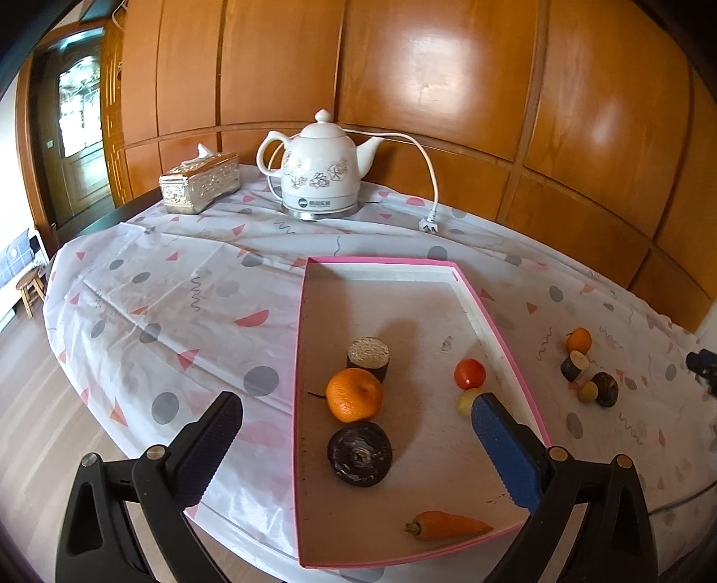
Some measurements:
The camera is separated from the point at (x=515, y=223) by 18.5 inches.
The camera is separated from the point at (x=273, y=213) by 18.7 inches.
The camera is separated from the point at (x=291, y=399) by 8.2 inches.
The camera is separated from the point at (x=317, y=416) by 7.8 inches.
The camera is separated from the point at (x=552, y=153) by 13.7 inches.
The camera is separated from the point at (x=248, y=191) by 22.1 inches.
